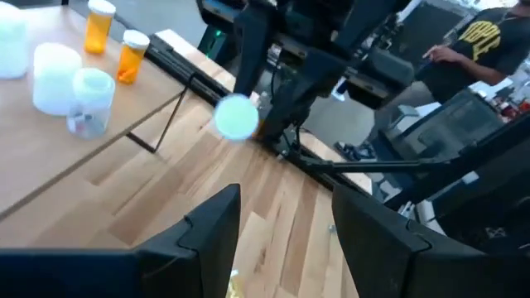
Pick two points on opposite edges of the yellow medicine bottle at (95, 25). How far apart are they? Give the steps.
Physical span ~ 2.5 cm
Edge pixels: (87, 25), (109, 27)
Apparent span = sqrt((109 - 87)**2 + (27 - 25)**2) = 22 px
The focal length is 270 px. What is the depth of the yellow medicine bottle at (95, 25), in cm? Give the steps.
Depth = focal length * physical span / apparent span = 270 * 2.5 / 22 = 30.7 cm
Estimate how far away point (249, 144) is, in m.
0.636
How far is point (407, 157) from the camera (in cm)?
195.3
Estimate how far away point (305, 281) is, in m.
0.475
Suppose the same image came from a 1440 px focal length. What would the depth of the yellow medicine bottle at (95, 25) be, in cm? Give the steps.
Depth = focal length * physical span / apparent span = 1440 * 2.5 / 22 = 163.6 cm
